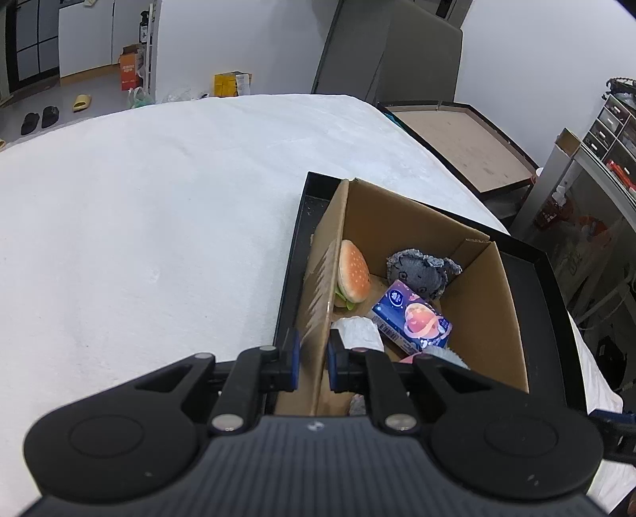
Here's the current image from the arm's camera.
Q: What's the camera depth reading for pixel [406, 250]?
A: 25 cm
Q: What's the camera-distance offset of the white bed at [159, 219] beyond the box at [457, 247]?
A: 4 cm
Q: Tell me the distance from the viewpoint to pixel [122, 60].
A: 123 cm
